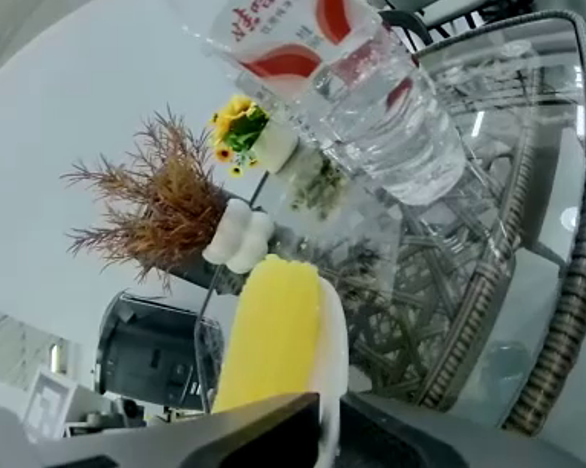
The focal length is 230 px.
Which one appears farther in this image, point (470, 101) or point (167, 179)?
point (167, 179)

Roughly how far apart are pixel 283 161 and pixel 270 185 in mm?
66

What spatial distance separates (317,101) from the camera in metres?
0.108

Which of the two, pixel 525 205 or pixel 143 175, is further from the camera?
pixel 143 175

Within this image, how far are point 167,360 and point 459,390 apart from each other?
4.951 feet

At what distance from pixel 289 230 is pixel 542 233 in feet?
0.984

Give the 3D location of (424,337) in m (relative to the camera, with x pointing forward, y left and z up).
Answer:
(0.113, -0.077, -0.059)

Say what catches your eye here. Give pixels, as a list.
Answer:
- clear plastic water bottle [337,54]

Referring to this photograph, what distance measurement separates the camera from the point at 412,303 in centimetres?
13.1

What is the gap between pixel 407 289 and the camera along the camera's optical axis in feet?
0.458

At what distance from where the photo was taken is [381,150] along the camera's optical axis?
12.4 centimetres

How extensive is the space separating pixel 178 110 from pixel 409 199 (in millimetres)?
1955

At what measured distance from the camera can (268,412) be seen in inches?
2.80

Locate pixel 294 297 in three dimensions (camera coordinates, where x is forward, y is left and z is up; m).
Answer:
(0.125, 0.000, -0.035)

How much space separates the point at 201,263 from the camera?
128.5 cm

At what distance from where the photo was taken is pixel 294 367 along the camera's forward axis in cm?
10.8

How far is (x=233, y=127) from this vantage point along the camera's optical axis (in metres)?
0.460

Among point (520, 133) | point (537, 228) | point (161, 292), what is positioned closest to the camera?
point (537, 228)
